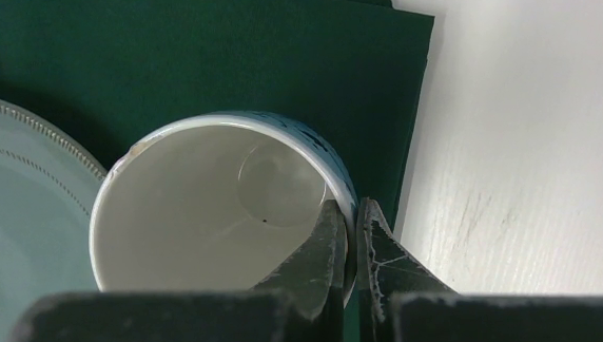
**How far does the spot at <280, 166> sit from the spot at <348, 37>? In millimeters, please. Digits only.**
75

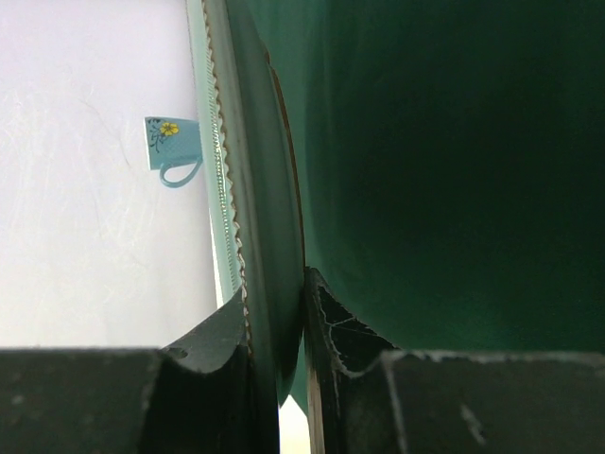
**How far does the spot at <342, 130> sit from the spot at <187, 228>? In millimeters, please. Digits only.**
630

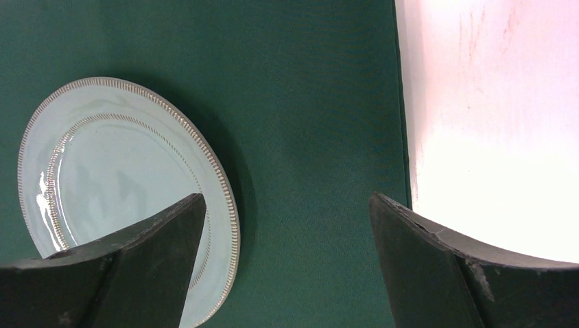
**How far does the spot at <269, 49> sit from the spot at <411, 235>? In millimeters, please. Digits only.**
149

